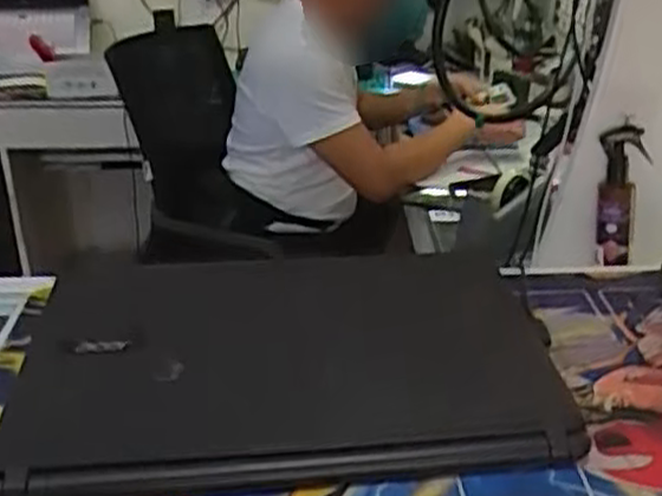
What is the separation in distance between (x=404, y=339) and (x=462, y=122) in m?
1.028

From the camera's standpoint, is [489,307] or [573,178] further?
[573,178]

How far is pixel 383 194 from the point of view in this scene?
1729 mm

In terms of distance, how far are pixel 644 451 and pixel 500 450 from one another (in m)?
0.092

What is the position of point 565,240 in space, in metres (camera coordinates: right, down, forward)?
(0.268, -0.009, 0.976)

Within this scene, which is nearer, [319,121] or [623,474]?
[623,474]

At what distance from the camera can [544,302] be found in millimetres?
673

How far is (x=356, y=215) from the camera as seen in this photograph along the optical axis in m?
1.756

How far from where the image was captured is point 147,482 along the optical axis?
0.482 metres

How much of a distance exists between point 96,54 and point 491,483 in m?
1.220

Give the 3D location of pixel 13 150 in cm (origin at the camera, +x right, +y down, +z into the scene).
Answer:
(-62.2, -19.2, 173.5)

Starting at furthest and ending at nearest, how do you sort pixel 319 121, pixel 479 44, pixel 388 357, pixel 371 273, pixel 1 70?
pixel 479 44 > pixel 1 70 > pixel 319 121 > pixel 388 357 > pixel 371 273

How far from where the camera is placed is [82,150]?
1.870 metres

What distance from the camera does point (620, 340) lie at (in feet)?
2.046

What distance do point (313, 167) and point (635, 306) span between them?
103.8 centimetres

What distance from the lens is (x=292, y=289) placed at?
28.99 inches

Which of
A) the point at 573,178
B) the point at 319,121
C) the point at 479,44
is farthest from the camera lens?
the point at 479,44

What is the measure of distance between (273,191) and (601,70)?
37.27 inches

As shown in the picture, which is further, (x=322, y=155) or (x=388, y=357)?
(x=322, y=155)

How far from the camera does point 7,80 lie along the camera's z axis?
1638mm

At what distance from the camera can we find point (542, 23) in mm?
2350

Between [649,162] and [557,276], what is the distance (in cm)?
22.7

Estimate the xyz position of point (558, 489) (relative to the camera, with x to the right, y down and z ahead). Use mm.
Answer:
(130, 138, 488)
